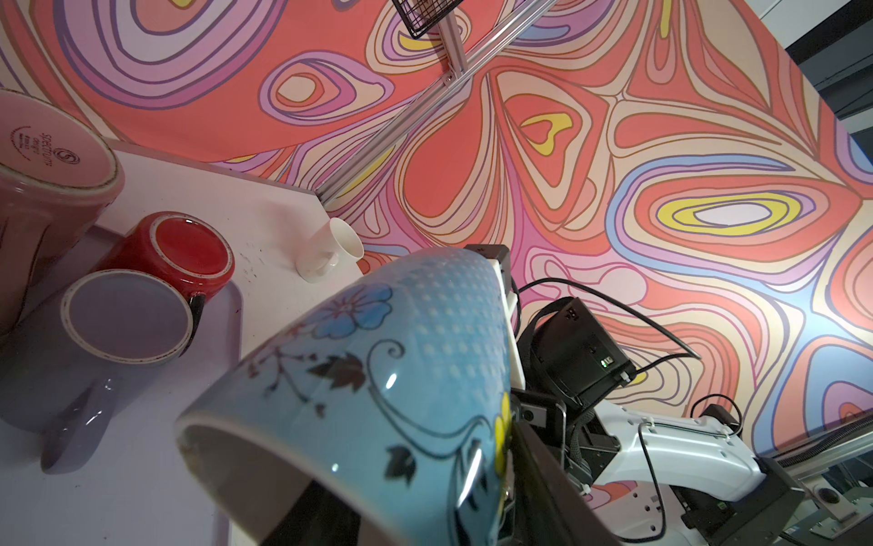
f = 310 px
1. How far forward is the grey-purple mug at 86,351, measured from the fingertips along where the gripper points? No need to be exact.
About 9 centimeters.
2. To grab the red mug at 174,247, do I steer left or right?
Left.
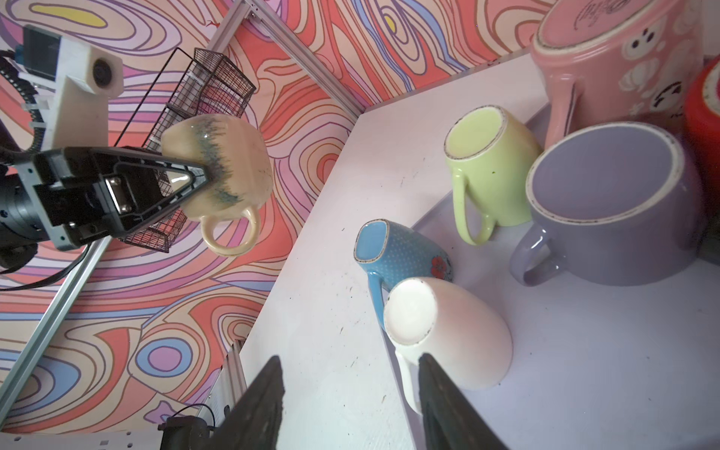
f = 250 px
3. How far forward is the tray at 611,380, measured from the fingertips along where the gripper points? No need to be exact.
About 5 centimeters.
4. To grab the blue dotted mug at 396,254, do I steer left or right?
Right.
